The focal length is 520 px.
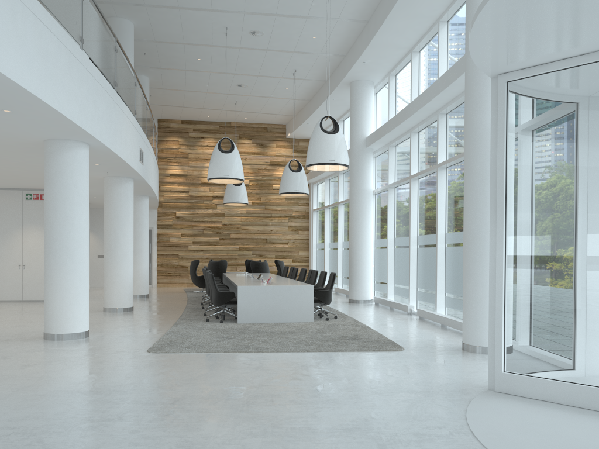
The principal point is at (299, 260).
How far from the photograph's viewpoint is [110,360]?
6534mm

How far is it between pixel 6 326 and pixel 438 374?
7800 mm

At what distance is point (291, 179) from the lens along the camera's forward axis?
1483cm

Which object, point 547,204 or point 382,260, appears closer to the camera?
point 547,204

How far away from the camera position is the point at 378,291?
14.9m

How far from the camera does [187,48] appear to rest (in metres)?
13.5

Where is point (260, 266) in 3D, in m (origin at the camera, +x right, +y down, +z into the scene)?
(-1.30, 0.19, 17.03)

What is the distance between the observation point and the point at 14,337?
8.24 meters

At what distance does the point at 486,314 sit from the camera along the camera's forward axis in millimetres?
7084

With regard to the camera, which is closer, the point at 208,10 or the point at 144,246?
the point at 208,10

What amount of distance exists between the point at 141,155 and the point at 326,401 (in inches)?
341

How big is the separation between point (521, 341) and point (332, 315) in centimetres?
649

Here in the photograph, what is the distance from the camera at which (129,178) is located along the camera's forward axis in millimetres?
11959

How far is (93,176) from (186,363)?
7.18 m

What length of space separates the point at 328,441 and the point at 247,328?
563cm

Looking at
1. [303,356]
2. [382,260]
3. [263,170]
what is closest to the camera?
[303,356]

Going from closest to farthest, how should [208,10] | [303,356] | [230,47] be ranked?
[303,356], [208,10], [230,47]

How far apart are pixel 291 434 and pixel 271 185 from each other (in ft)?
59.2

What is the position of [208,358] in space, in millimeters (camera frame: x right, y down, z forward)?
(-1171, 1266, 6679)

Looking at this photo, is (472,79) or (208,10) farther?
(208,10)

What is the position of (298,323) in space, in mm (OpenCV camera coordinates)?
(-17, 1218, 9996)

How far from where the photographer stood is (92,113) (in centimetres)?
773

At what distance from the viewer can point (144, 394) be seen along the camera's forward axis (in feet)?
16.3
